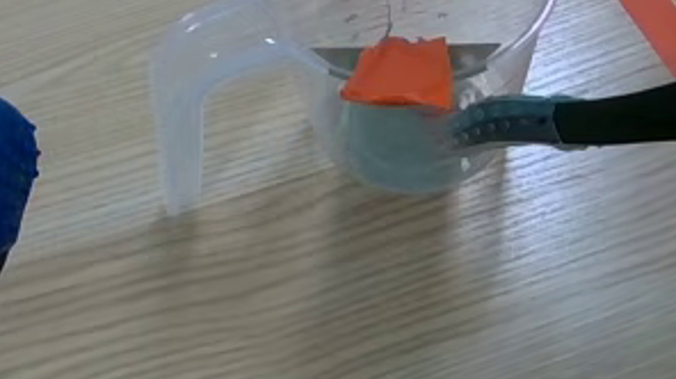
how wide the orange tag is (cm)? About 2.7 cm.
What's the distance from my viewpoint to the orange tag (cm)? Around 25.2 cm.
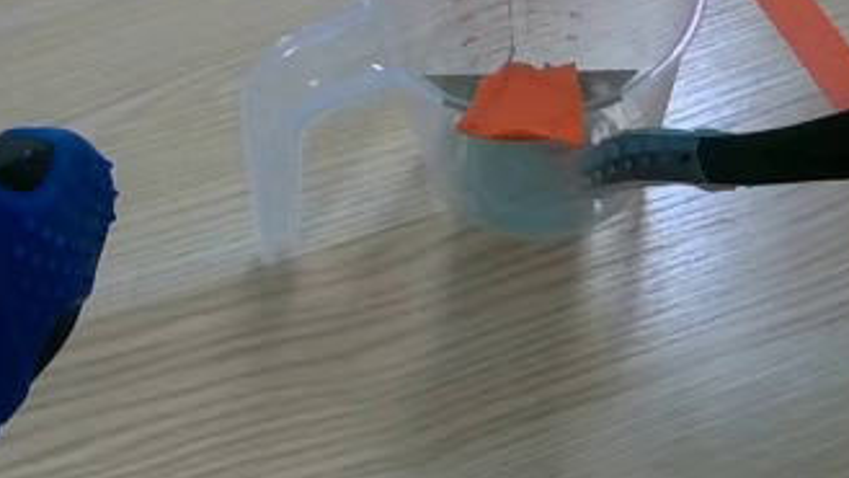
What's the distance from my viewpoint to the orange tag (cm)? Around 25.4 cm.
